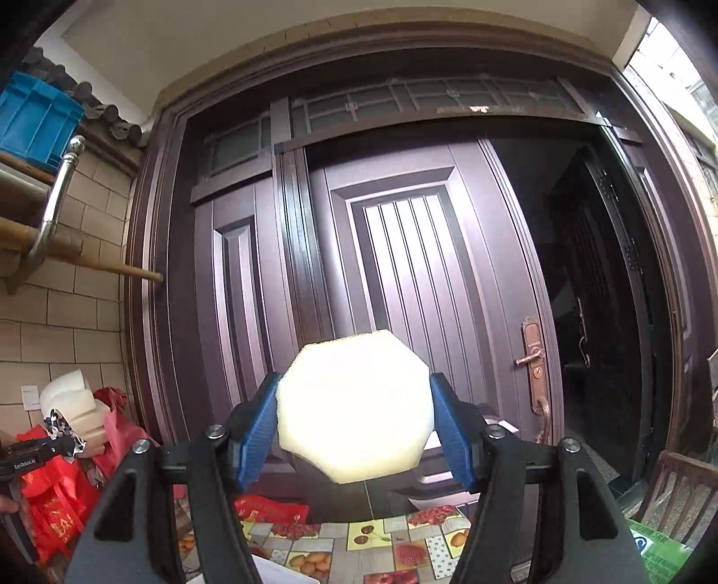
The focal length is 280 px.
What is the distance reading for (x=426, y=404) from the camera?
0.106 metres

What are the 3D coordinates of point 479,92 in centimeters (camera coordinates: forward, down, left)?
(100.2, -108.2, -63.0)

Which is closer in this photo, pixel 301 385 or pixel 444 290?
pixel 301 385

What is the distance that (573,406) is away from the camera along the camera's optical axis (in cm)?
178.0

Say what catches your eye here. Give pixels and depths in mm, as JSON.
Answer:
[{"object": "pale yellow octagonal foam sponge", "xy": [355, 404], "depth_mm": 100}, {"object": "fruit-print cover", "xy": [359, 539], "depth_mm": 555}]

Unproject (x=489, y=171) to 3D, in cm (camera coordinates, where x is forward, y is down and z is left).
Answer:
(94.4, -54.3, -54.8)

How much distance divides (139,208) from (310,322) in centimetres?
99.2

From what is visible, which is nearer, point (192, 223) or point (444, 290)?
point (444, 290)

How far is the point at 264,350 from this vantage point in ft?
3.245

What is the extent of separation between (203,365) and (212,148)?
1.122 metres

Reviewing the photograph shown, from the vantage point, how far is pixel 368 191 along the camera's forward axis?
1015mm

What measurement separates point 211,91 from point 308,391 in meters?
1.698

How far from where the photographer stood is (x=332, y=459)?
9.7 centimetres

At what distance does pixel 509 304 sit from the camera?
881mm

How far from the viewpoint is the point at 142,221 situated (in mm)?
922

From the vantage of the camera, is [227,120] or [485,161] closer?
[485,161]

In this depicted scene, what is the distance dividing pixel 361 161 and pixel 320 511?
4.665ft

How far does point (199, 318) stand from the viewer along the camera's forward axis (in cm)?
104.1
